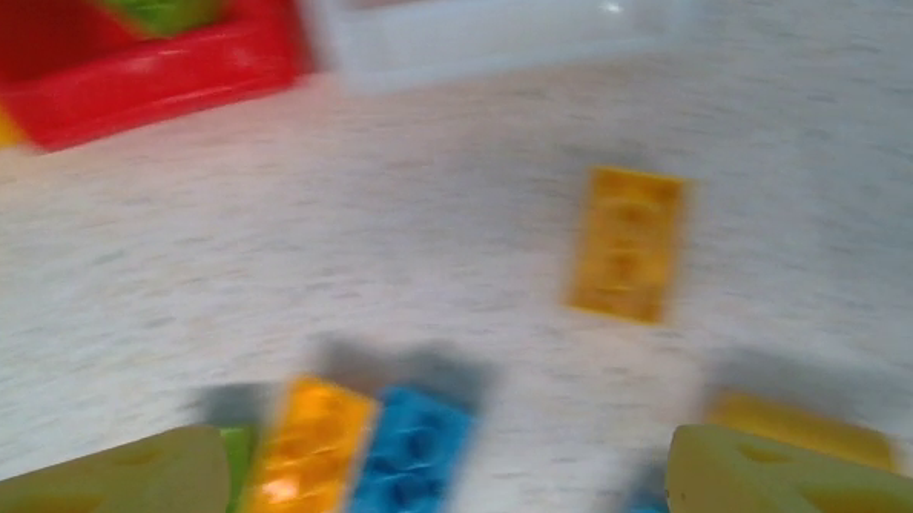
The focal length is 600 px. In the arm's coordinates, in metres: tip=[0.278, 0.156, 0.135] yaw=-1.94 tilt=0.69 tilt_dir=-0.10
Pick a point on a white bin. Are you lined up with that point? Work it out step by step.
White bin: pixel (392, 16)
Spot straight below the gripper: (521, 400)
Gap right in the image ≈ -0.031 m
Gap up in the image ≈ 0.123 m
Image right, in the arm's axes = (cos(yaw), sin(yaw)) = (cos(-1.94), sin(-1.94)) = (-0.361, -0.933)
Image up, in the arm's axes = (-sin(yaw), cos(yaw)) = (0.933, -0.361)
Move = gap right × image right + gap up × image up = -0.031 × (-0.361, -0.933) + 0.123 × (0.933, -0.361) = (0.126, -0.015) m
Target = tip + move = (0.278, 0.156) + (0.126, -0.015) = (0.404, 0.141) m
Distance to move = √(0.126² + (-0.015)²) = 0.127 m
Lined up (within 0.02 m)? 0.127 ≥ 0.02, so no
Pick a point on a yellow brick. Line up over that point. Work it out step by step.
Yellow brick: pixel (303, 469)
Spot straight below the gripper: (521, 400)
Gap right in the image ≈ -0.072 m
Gap up in the image ≈ -0.021 m
Image right, in the arm's axes = (cos(yaw), sin(yaw)) = (cos(-1.94), sin(-1.94)) = (-0.361, -0.933)
Image up, in the arm's axes = (-sin(yaw), cos(yaw)) = (0.933, -0.361)
Move = gap right × image right + gap up × image up = -0.072 × (-0.361, -0.933) + (-0.021) × (0.933, -0.361) = (0.006, 0.075) m
Target = tip + move = (0.278, 0.156) + (0.006, 0.075) = (0.284, 0.231) m
Distance to move = √(0.006² + 0.075²) = 0.075 m
Already lined up (within 0.02 m)? 0.075 ≥ 0.02, so no
